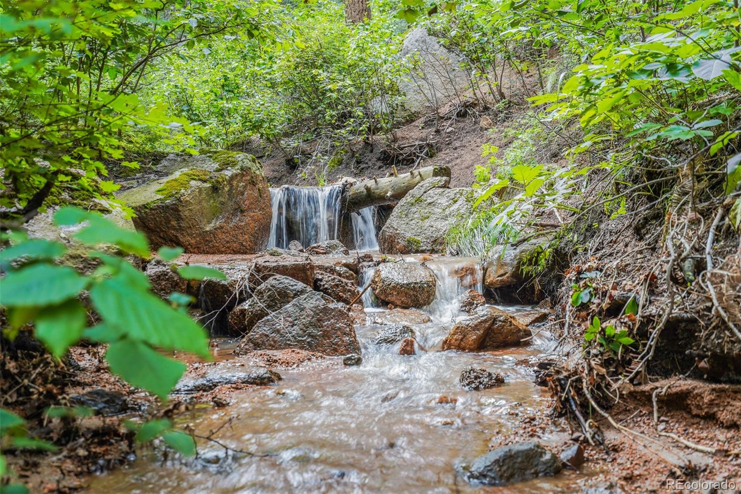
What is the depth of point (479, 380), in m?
3.162
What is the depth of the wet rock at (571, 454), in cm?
192.8
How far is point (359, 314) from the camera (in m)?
5.328
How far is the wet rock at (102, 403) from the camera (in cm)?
235.0
